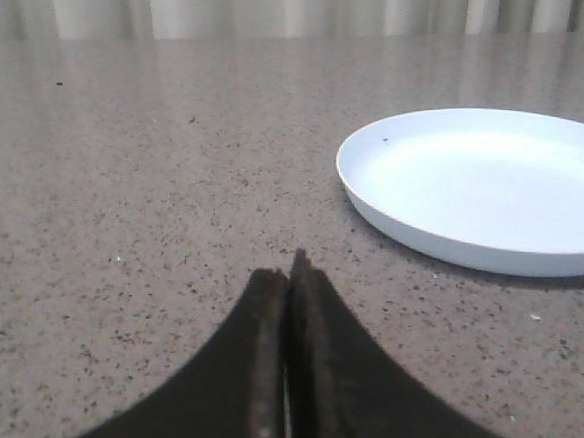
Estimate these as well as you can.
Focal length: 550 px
**Which of the point at (201, 430) and the point at (235, 253) is at the greater distance from the camera?**
the point at (235, 253)

**Which one's further back, the point at (128, 145) or the point at (28, 243)?**
the point at (128, 145)

**Is the point at (450, 281) set back farther from the camera than the point at (490, 139)? Write 1 for yes and 0 for no.**
0

**How far is the point at (247, 160) from where the picture was taken, in centimetres?**
about 38.1 centimeters

**From the point at (201, 430), how far is the point at (247, 160), in centimetres?**
about 32.3 centimeters

